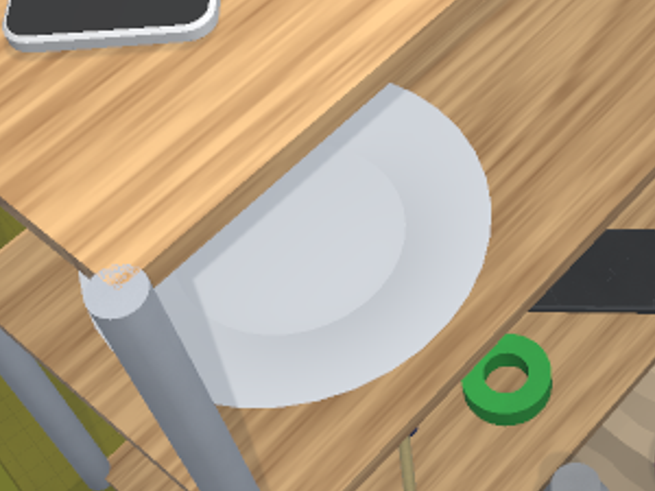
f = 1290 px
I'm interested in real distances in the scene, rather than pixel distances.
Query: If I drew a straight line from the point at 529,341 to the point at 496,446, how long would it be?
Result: 7.8 cm.
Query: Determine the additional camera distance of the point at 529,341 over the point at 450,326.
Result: 23.5 cm.
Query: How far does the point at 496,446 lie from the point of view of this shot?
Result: 88.4 cm.
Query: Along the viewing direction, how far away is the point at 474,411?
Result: 89.6 cm.
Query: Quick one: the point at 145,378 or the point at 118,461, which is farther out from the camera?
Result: The point at 118,461.
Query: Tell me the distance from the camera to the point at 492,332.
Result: 66.2 cm.
